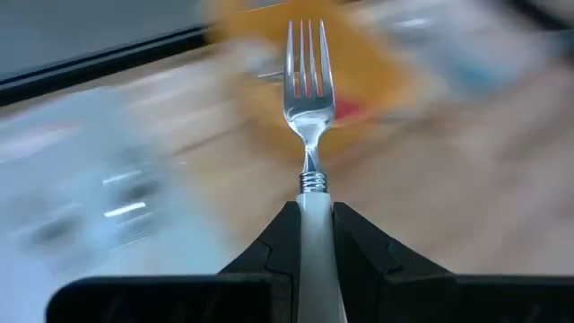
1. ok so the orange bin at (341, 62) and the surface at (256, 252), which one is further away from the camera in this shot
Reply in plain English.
Given the orange bin at (341, 62) and the surface at (256, 252), the farther one from the lens is the orange bin at (341, 62).
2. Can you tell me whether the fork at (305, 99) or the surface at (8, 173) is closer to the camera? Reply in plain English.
Between the fork at (305, 99) and the surface at (8, 173), the one more in the foreground is the fork at (305, 99).
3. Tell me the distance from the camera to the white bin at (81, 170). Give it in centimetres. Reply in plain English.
The white bin at (81, 170) appears at a camera distance of 27.4cm.
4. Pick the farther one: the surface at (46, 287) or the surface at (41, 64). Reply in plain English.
Between the surface at (46, 287) and the surface at (41, 64), the object deeper in the scene is the surface at (41, 64).
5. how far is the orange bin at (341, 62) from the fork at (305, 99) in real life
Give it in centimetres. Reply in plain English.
Taking depth into account, the fork at (305, 99) and the orange bin at (341, 62) are 24.2cm apart.
